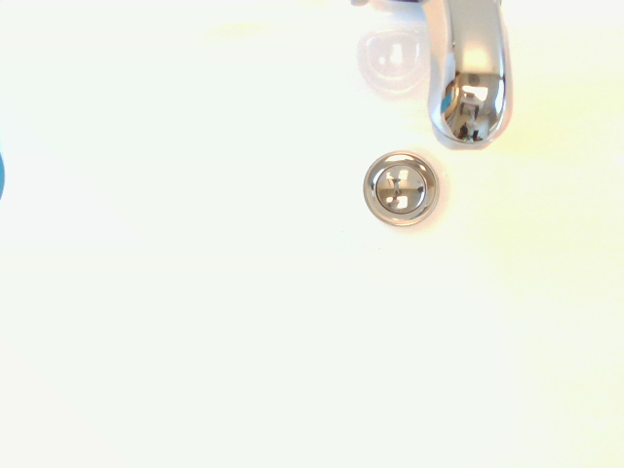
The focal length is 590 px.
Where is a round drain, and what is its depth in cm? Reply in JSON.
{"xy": [401, 188], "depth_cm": 36.1}
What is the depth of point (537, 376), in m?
0.35
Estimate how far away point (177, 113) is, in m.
0.37
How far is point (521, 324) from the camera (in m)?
0.35
